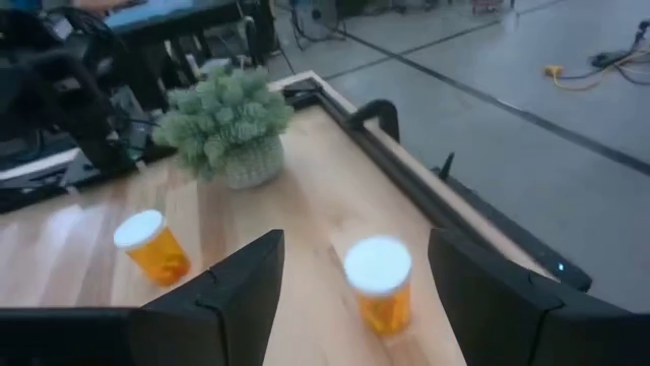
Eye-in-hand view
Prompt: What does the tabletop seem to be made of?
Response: Light-colored wood

Prompt: the point at column 298, row 258 or the bottle at pixel column 378, row 282 nearer to camera
Response: The bottle at pixel column 378, row 282.

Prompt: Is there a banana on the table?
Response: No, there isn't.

Prompt: closer to camera: the point at column 364, row 69 or the point at column 289, row 316?
Response: The point at column 289, row 316.

Prompt: Which sits closer to the camera, the point at column 182, row 24 or the point at column 484, row 302, in this frame?
Response: The point at column 484, row 302.

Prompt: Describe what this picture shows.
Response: Two orange bottles with white caps and a potted green plant sit on a light wooden table, with black gripper fingers in the foreground and a gray floor with cables in the background.

